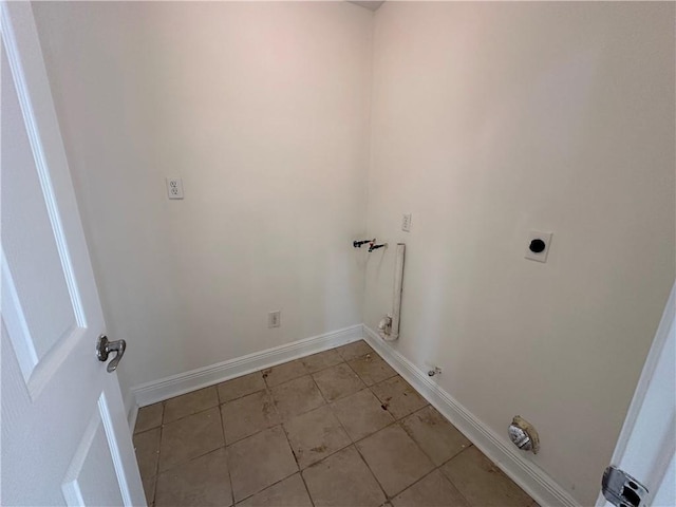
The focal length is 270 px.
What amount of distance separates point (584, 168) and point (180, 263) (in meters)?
1.89

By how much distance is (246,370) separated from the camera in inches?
76.5

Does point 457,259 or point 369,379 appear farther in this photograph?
point 369,379

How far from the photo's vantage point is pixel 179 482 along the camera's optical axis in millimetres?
1261

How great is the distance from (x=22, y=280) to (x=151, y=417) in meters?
1.56

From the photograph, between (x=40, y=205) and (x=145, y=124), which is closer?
(x=40, y=205)

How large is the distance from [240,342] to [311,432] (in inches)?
29.3

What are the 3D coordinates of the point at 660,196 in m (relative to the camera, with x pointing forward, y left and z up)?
(0.80, -0.94, 0.16)

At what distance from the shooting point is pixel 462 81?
1.30 metres

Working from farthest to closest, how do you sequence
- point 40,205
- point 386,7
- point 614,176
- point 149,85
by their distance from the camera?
point 386,7 > point 149,85 > point 614,176 > point 40,205

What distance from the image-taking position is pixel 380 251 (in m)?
2.03

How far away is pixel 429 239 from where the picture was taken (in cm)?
159

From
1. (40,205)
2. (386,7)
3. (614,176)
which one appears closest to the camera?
(40,205)

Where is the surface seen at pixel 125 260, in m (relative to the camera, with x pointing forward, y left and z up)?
(1.45, 1.12, -0.04)

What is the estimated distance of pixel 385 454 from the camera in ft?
4.58

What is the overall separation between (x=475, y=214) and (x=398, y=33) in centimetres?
118

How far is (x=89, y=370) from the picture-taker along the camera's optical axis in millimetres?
624

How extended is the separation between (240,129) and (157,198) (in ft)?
1.89

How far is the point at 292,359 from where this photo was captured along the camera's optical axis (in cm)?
208

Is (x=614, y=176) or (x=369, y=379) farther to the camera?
(x=369, y=379)

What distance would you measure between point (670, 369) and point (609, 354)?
82 centimetres

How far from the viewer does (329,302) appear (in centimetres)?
215

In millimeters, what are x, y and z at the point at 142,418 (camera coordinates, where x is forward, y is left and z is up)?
(1578, 1125, -949)
